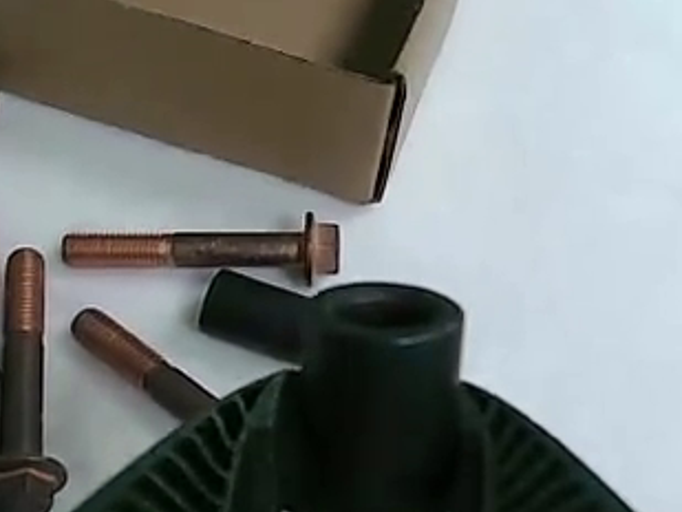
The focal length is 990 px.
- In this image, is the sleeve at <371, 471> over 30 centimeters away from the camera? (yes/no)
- no
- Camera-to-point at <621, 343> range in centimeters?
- Maybe 28.4 centimeters.
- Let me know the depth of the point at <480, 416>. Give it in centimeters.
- It's roughly 13.0 centimeters from the lens.
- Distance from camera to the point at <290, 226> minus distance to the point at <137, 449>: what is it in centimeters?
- 4.6 centimeters.
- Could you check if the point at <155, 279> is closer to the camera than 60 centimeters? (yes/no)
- yes
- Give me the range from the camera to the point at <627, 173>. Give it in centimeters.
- That's 32.4 centimeters.
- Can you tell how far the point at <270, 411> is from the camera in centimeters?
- The depth is 12.9 centimeters.
